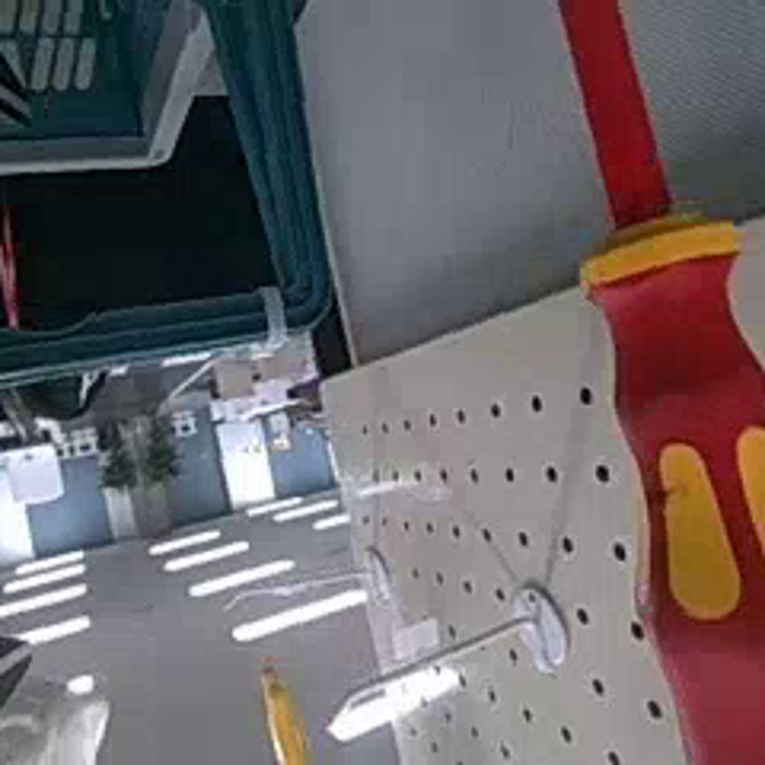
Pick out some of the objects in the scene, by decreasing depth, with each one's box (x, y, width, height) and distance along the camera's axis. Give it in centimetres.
1. metal pegboard hook: [223, 548, 172, 64], 45.7 cm
2. metal pegboard hook: [332, 583, 235, 144], 29.6 cm

